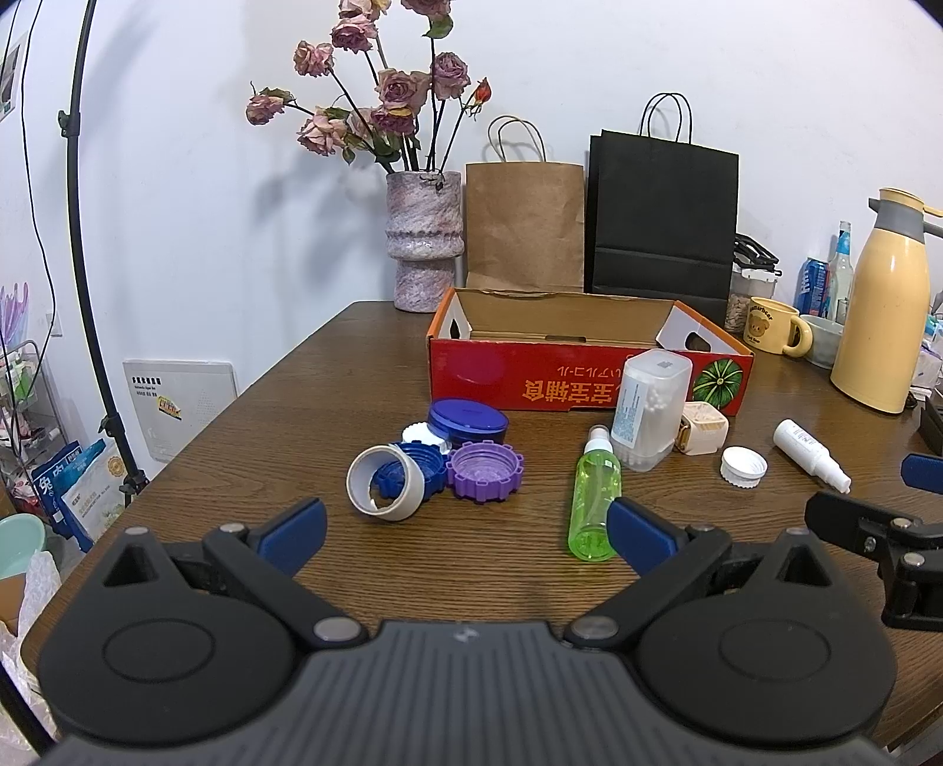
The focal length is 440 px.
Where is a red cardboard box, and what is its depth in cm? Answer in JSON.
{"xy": [554, 352], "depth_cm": 38.4}
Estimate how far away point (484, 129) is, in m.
0.692
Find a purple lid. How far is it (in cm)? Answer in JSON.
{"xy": [460, 421], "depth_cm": 34.0}
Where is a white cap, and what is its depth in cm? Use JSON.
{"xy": [741, 466], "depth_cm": 29.7}
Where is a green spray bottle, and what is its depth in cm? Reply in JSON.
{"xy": [597, 485], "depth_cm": 26.5}
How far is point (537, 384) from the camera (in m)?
0.400
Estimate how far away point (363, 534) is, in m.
0.264
